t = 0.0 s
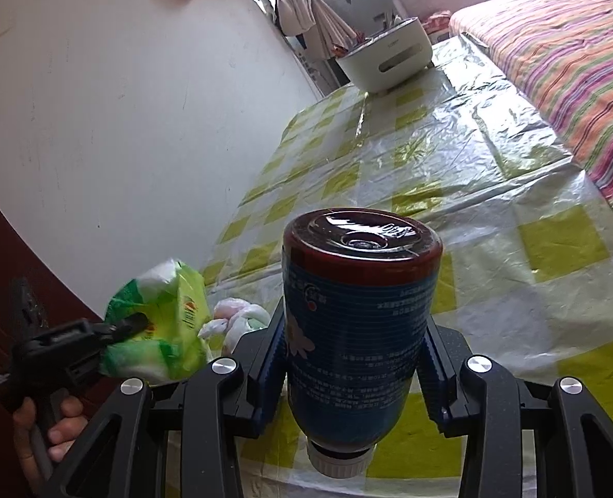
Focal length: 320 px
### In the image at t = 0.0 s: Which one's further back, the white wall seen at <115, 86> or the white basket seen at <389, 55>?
white wall

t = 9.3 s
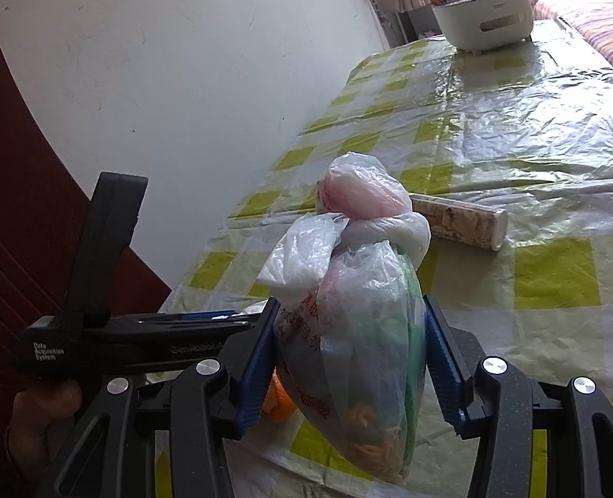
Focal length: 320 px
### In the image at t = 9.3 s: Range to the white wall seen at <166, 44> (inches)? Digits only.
20.9

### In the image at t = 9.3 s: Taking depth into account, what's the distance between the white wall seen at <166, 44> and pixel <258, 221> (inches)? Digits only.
19.3

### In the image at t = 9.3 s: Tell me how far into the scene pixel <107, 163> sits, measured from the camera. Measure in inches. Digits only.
18.9

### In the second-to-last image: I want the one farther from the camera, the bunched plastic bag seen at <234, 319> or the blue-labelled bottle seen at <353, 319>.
bunched plastic bag

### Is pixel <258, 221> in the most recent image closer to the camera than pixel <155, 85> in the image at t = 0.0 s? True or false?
True

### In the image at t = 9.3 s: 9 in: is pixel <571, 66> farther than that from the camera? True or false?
True

